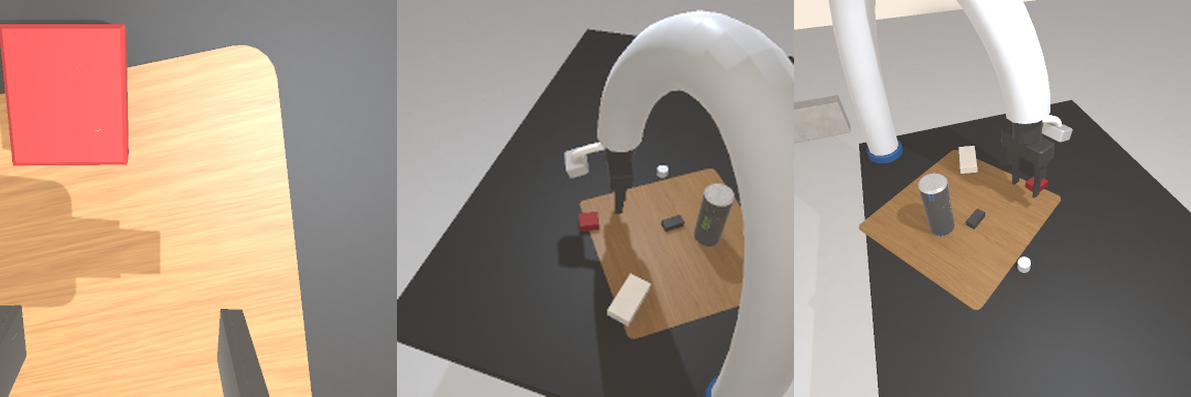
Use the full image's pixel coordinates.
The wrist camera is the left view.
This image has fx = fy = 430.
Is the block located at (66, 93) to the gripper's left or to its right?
Left.

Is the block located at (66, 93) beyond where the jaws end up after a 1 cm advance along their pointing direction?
Yes.

